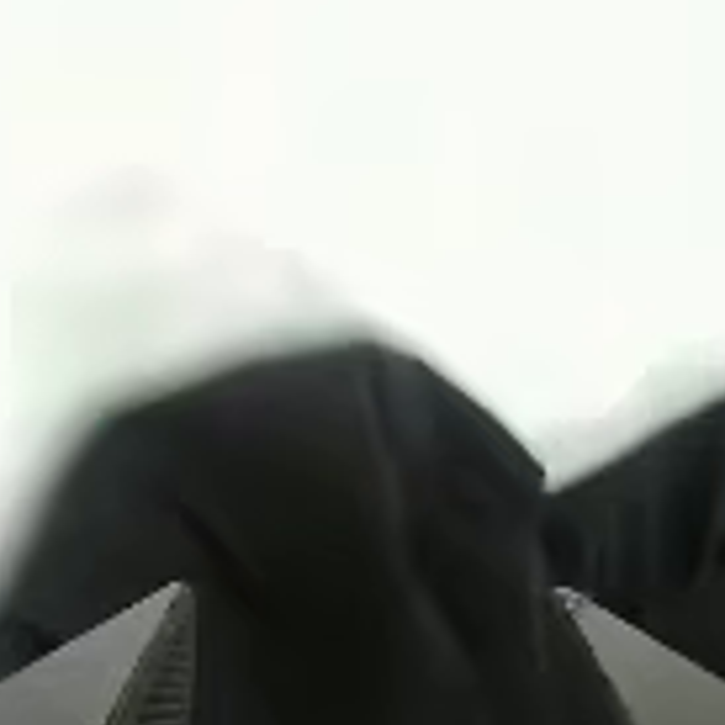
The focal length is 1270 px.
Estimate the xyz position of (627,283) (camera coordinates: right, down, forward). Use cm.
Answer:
(8.8, -2.6, 42.2)

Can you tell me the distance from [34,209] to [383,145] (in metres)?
0.105

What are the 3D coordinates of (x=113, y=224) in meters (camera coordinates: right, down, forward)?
(-0.058, -0.032, 0.303)

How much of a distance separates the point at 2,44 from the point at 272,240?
3.25 inches

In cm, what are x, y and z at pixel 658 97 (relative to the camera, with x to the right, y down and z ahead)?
(9.9, -8.8, 42.8)

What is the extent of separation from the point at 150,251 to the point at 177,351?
0.025 meters

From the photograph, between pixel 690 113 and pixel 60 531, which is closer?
pixel 60 531

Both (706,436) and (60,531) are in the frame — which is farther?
(706,436)

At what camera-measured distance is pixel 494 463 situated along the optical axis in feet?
1.247

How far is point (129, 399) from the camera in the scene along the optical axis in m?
0.307

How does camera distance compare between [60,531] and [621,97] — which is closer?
[60,531]

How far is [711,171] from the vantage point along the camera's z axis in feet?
1.474

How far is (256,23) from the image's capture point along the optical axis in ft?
1.069

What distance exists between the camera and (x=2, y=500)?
11.36 inches

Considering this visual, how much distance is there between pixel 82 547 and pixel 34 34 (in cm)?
11.7

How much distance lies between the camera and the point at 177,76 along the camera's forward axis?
1.022 ft

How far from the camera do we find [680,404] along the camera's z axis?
17.45 inches

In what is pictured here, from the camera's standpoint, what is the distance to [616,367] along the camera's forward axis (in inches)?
16.54

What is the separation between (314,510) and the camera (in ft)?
1.124

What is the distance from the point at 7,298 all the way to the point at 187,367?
0.162ft
